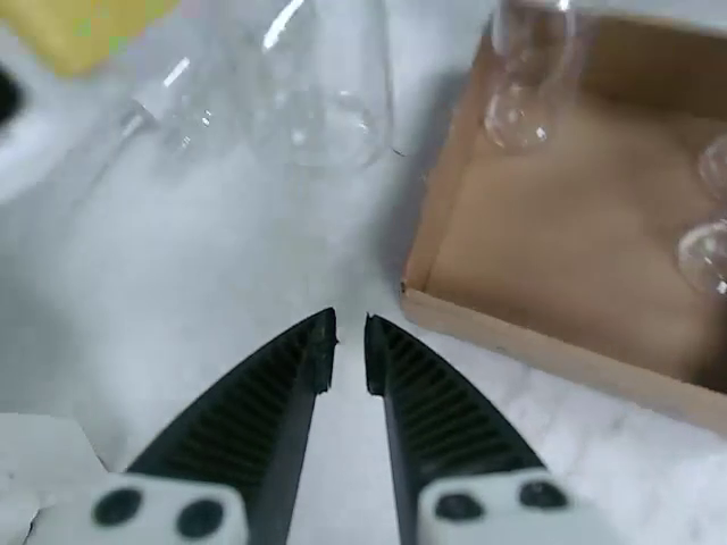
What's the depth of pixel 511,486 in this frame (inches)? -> Roughly 3.1 in.
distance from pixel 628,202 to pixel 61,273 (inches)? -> Roughly 12.1 in.
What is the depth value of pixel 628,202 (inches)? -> Roughly 9.9 in.
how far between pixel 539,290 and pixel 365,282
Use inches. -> Roughly 3.4 in.
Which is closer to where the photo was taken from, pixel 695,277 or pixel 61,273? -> Pixel 695,277.
